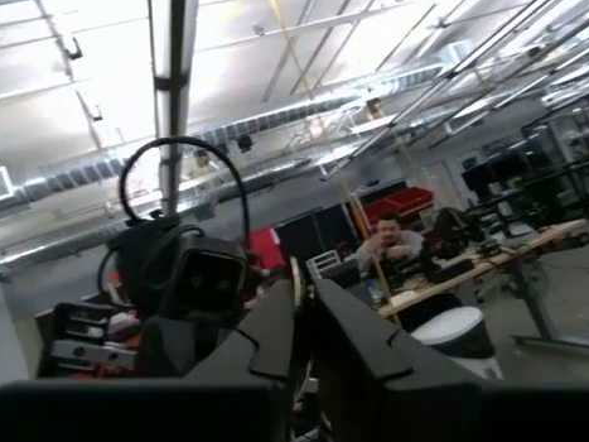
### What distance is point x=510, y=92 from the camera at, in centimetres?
523.7 cm.

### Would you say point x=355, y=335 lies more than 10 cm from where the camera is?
No.

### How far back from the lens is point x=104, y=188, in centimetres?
419.8 cm.

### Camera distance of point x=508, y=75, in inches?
206.6 in.

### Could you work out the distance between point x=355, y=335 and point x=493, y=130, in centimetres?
592.7 cm.

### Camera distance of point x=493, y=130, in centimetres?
533.2 cm.

